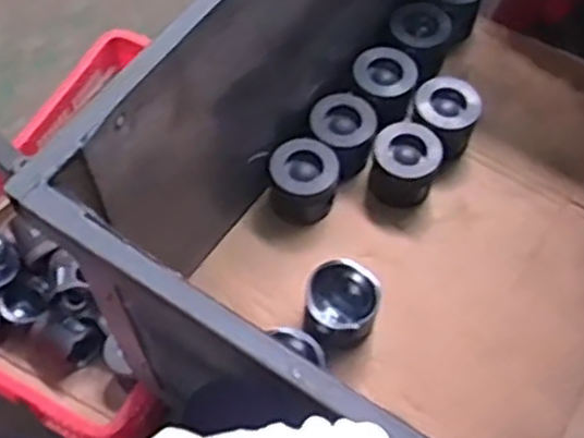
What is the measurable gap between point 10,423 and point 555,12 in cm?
114.1

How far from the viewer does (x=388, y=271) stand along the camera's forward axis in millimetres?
1007

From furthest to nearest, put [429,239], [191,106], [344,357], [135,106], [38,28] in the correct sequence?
1. [38,28]
2. [429,239]
3. [344,357]
4. [191,106]
5. [135,106]

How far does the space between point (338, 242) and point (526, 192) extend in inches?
10.33

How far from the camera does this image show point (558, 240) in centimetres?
103.2

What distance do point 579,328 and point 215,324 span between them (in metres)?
0.56

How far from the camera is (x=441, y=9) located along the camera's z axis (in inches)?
44.91

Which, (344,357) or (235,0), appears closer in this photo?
(235,0)

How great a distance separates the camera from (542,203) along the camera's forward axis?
1.07 meters

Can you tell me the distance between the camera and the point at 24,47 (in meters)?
1.59

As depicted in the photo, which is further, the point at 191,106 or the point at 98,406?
the point at 98,406

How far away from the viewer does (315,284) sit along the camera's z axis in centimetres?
95.1

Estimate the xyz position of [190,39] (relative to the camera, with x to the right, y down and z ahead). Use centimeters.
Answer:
(-9.1, -15.9, 71.2)

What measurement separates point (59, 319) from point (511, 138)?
0.69m

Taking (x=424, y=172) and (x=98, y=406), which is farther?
(x=98, y=406)

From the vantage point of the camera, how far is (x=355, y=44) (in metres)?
1.05

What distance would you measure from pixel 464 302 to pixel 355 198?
191mm

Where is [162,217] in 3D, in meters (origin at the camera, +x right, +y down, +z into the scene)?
(-0.158, -0.002, 0.977)

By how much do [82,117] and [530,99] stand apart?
713 millimetres

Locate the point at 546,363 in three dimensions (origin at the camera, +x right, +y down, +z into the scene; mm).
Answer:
(298, 169, 956)

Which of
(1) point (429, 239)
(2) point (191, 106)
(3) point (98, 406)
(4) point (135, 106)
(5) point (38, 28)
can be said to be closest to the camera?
(4) point (135, 106)

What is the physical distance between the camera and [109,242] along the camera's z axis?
0.60 meters

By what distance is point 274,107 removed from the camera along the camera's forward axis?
1.01m
